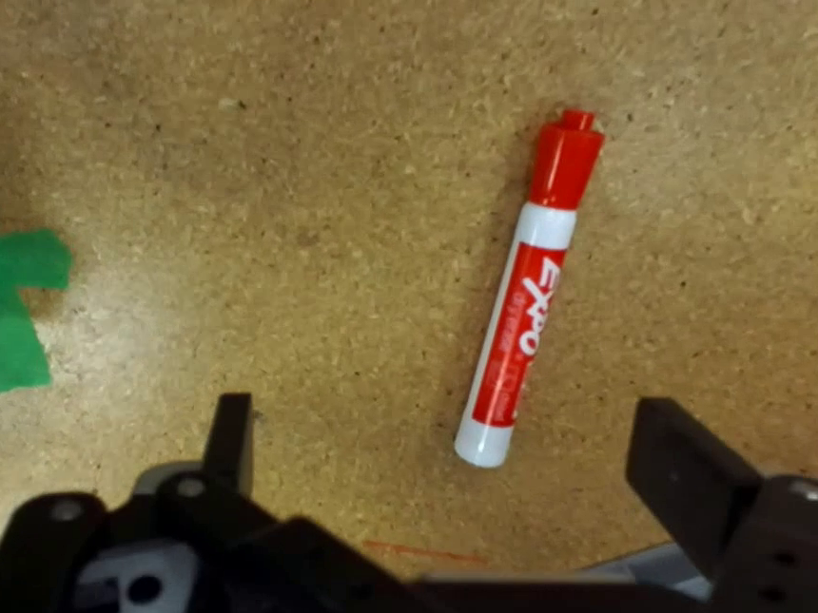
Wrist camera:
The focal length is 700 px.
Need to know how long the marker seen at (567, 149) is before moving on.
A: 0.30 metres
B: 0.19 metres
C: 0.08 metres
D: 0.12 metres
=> D: 0.12 metres
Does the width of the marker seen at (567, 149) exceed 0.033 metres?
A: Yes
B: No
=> B: No
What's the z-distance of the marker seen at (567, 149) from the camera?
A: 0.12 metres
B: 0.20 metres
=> B: 0.20 metres
